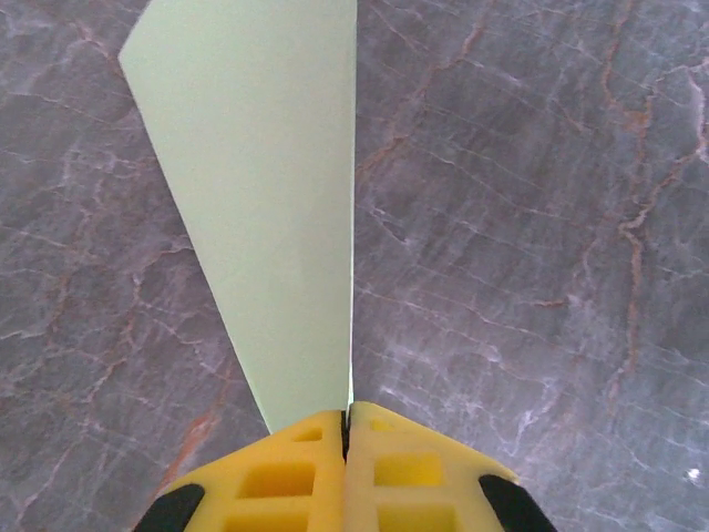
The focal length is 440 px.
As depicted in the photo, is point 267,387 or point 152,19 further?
point 152,19

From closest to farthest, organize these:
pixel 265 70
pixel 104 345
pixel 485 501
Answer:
1. pixel 485 501
2. pixel 104 345
3. pixel 265 70

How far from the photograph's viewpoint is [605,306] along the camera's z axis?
14.8 cm

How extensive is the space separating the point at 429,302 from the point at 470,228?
0.030m

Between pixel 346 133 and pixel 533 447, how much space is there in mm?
120

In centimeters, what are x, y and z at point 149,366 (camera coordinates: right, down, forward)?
(-6.0, 3.0, 13.0)

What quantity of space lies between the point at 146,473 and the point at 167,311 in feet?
0.153

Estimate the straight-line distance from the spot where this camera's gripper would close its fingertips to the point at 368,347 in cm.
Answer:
4.5

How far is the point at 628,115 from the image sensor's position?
0.167 metres

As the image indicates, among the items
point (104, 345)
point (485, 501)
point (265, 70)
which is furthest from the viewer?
point (265, 70)

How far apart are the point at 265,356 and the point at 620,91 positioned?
0.168 meters

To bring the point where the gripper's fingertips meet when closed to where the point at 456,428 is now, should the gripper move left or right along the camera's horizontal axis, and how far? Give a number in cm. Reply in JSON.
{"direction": "right", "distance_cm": 3.2}

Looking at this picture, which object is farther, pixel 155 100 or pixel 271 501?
pixel 155 100

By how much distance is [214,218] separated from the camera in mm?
142

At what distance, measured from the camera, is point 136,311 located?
13.4cm

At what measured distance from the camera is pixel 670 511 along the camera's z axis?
0.134m

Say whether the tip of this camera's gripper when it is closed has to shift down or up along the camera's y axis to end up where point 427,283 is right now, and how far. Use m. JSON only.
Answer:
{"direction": "up", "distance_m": 0.029}

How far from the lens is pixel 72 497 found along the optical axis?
0.120 m

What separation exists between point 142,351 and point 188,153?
0.066 metres

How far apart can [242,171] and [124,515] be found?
0.108 m

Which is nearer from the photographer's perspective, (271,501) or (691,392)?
(271,501)

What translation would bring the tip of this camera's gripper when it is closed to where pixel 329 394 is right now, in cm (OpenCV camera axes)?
(-0.7, 0.4, 3.8)

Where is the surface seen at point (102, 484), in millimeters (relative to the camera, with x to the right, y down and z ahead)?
(-70, 62, 122)

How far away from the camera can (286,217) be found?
5.65 inches

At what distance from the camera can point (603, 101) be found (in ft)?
0.550

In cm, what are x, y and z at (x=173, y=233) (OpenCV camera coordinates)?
(-5.7, -1.1, 14.1)

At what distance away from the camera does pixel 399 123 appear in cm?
15.7
